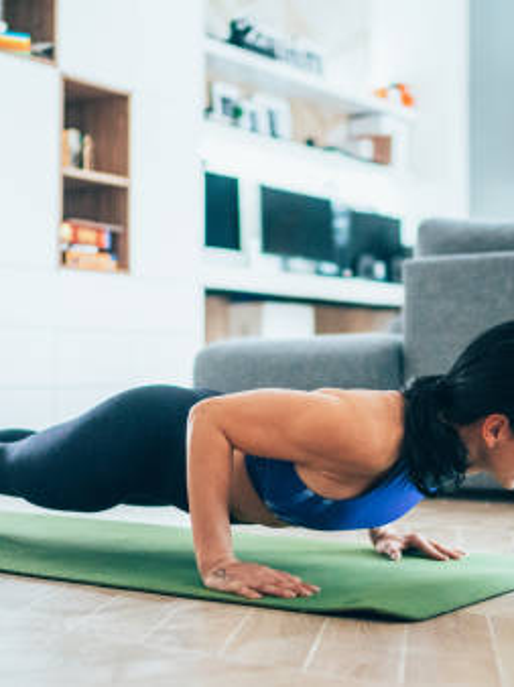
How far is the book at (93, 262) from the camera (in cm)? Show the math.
Edges: (62, 258), (118, 263)
True size ≈ 25.5 cm
Apparent size = √((118 - 62)² + (263 - 258)²) = 56 px
Focal length ≈ 1010 px
Distance = focal length × true size / apparent size = 1010 × 25.5 / 56 = 459.9 cm
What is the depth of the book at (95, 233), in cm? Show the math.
Edges: (59, 228), (121, 238)
True size ≈ 28.4 cm
Apparent size = √((121 - 59)² + (238 - 228)²) = 63 px
Distance = focal length × true size / apparent size = 1010 × 28.4 / 63 = 455.3 cm
